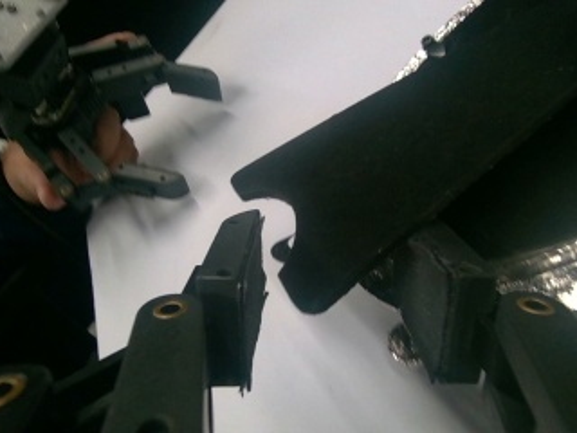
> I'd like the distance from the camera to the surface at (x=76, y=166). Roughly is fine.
0.25 meters.
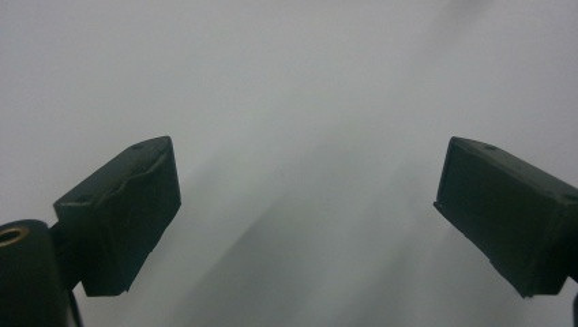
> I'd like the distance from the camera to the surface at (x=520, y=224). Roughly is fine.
0.07 meters.
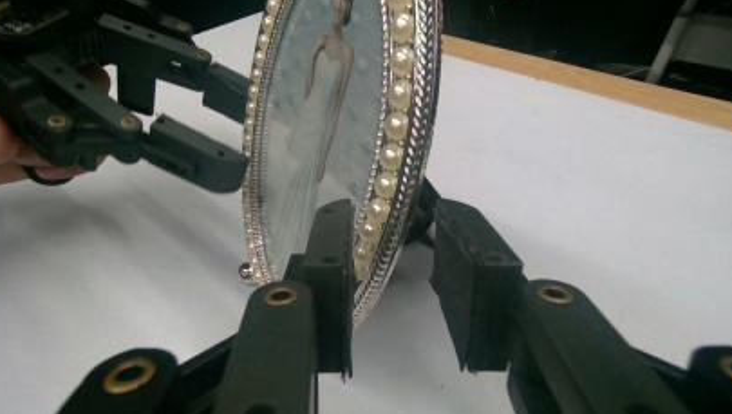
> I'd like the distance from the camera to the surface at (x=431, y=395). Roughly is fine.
0.17 meters.
